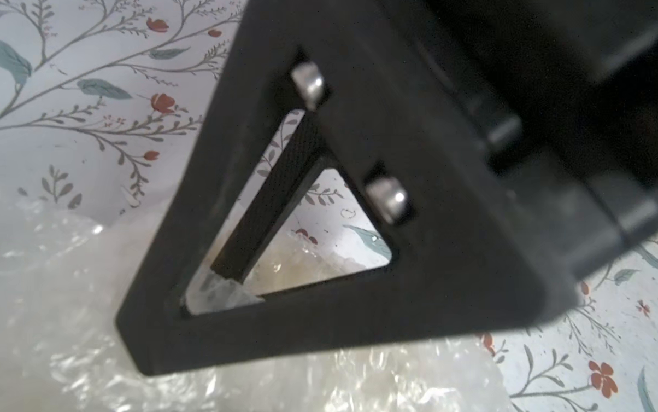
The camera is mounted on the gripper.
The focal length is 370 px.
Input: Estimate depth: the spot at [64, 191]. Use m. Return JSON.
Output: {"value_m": 0.131}
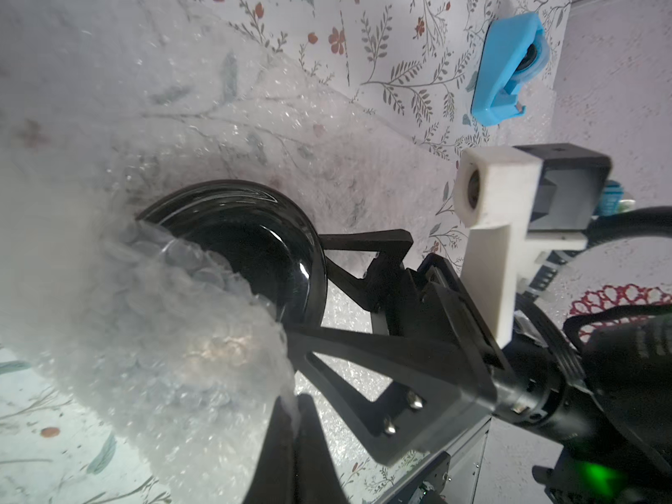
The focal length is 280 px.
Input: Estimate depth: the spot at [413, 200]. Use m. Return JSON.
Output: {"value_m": 0.290}
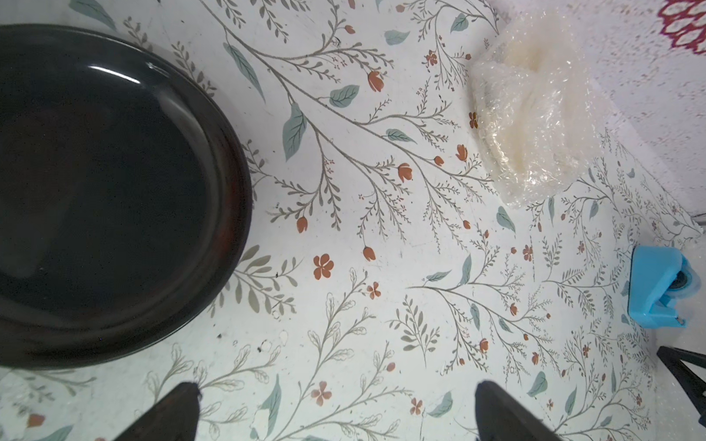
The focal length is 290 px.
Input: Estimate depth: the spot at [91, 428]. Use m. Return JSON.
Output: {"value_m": 0.138}
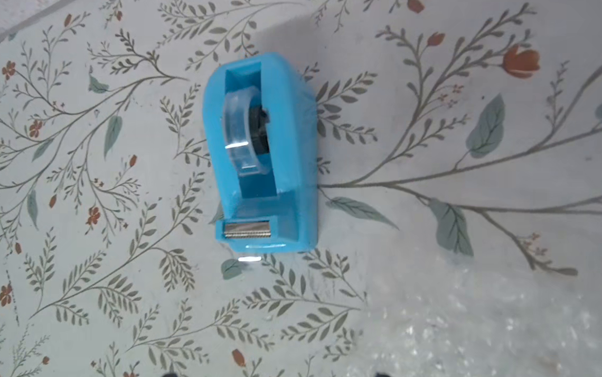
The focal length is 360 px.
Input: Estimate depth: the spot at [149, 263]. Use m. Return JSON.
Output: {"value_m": 0.237}
